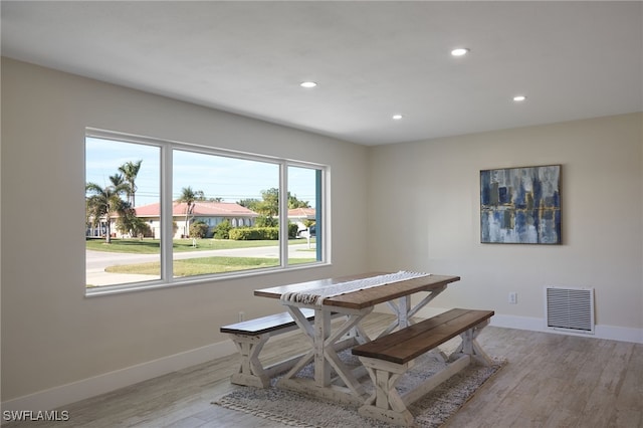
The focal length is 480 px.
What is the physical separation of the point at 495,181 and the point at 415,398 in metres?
3.30

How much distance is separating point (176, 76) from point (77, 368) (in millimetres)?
2205

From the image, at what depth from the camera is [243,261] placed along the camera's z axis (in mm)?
4949

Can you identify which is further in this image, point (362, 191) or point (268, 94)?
point (362, 191)

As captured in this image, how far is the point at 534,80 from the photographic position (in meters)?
3.67

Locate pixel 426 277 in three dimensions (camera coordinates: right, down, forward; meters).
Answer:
(0.95, 0.58, 4.30)

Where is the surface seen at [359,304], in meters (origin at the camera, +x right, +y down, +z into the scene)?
(0.24, 0.58, 3.03)

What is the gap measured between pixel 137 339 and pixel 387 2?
306cm

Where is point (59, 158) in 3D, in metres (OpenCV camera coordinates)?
(-1.83, -0.39, 3.34)

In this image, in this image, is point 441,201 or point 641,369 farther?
point 441,201

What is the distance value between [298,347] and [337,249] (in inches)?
69.0

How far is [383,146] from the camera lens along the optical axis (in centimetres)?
665

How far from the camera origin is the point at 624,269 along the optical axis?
4891 millimetres

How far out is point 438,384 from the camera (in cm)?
350

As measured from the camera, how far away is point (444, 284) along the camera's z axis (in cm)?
411

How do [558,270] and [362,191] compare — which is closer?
[558,270]

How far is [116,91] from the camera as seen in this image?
12.1 ft

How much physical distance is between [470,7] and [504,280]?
395cm

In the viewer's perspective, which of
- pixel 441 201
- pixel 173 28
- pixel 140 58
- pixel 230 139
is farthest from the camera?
pixel 441 201

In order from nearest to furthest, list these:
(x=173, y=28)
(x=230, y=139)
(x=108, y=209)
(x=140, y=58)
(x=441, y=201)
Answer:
(x=173, y=28) < (x=140, y=58) < (x=108, y=209) < (x=230, y=139) < (x=441, y=201)

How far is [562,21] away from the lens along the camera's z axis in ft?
8.50

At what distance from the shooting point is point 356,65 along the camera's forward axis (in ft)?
10.8

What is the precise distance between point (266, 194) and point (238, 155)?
1.95 feet
